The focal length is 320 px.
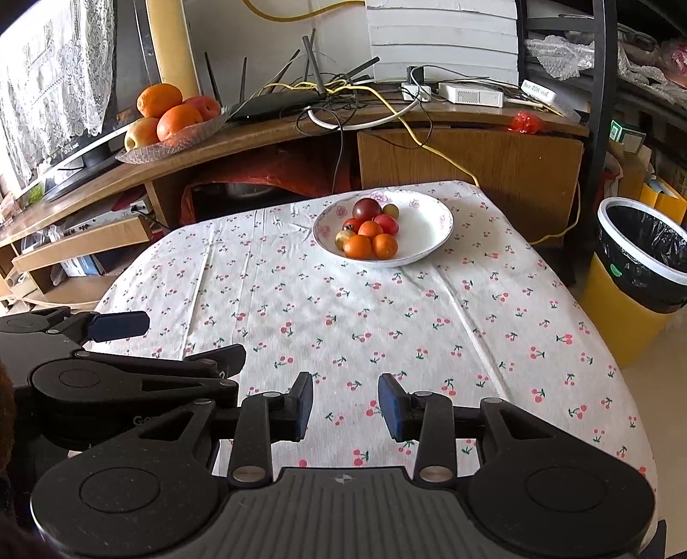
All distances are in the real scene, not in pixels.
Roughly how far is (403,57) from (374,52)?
0.074 metres

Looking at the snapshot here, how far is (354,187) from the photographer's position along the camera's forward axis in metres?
0.640

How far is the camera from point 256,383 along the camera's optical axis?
0.283m

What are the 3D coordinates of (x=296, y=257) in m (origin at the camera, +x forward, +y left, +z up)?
(0.425, 0.066, 0.062)

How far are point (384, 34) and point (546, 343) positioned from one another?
0.764 metres

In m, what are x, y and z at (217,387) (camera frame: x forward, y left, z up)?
(0.117, 0.051, -0.033)

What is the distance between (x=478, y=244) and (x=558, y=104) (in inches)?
17.26

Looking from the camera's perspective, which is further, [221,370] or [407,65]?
[407,65]

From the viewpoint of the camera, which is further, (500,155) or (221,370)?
(500,155)

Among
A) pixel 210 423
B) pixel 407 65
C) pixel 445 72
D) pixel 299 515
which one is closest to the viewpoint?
pixel 299 515

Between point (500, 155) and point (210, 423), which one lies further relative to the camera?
point (500, 155)

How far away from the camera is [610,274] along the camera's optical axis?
16.11 inches

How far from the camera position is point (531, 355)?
0.256m

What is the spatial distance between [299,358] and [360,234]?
162 mm

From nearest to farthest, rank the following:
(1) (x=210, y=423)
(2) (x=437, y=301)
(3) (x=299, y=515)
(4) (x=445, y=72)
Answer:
(3) (x=299, y=515) → (1) (x=210, y=423) → (2) (x=437, y=301) → (4) (x=445, y=72)

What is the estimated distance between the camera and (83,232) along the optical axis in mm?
525

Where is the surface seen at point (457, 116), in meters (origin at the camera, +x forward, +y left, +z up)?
(0.443, -0.187, 0.311)

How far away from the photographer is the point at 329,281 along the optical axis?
1.247ft

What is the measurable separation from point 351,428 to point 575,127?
633mm

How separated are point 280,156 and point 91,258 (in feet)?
2.026

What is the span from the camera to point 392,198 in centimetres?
46.1

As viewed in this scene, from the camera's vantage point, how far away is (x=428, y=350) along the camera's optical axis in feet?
0.942

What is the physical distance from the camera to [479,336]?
0.287 m
